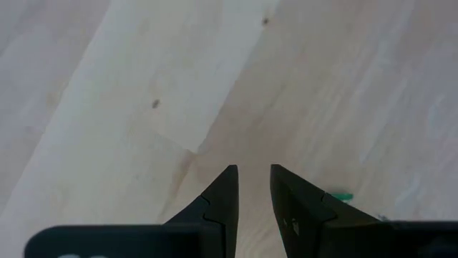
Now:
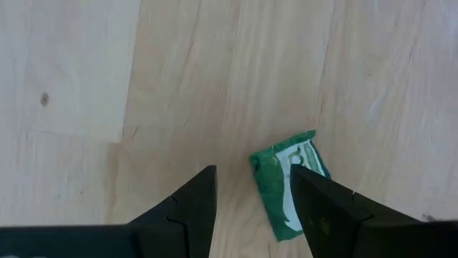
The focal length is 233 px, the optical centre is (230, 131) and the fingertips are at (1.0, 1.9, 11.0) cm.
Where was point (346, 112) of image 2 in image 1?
[379, 190]
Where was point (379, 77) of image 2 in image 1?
[415, 176]
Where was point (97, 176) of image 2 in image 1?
[170, 172]
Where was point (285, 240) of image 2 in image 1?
out of view
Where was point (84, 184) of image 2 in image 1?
[158, 174]
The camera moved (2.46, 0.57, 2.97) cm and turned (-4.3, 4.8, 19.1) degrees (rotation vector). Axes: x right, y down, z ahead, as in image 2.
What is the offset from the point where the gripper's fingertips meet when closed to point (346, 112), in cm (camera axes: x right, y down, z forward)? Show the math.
In image 1: (379, 190)
Lens distortion: small, but the parallax is too slight for a reliable depth
Depth ≈ 12.1 cm
Right of the camera = (x - centre x) × depth / focal length = (346 - 230) × 12.1 / 233 = 6.0 cm
Down from the camera = (y - centre y) × depth / focal length = (112 - 131) × 12.1 / 233 = -1.0 cm
Offset = (right, down, depth) - fingertips = (6.0, -1.0, 12.1) - (1.0, 1.9, 11.0) = (5.0, -2.9, 1.1) cm
Is that point where the fingertips would close? no
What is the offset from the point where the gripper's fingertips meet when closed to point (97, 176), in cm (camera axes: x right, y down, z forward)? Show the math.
In image 1: (170, 172)
Lens distortion: small
Without the rotation = (170, 172) rotated by (4.3, -4.8, -19.1) degrees = (164, 176)
Disparity in x = 164 - 97 = 67 px
Pixels from centre = 164 - 230 = -66 px
Depth = (focal length × move right - pixels from centre × move ahead) / disparity = (233 × 2.46 - (-66) × 2.97) / 67 = (573.18 - (-196.02)) / 67 = 769.2 / 67 = 11.5 cm
Right of the camera ≈ -6.7 cm
Down from the camera ≈ 2.3 cm
Offset = (right, down, depth) - fingertips = (-6.7, 2.3, 11.5) - (1.0, 1.9, 11.0) = (-7.7, 0.4, 0.5) cm
Is that point where the fingertips would close? no
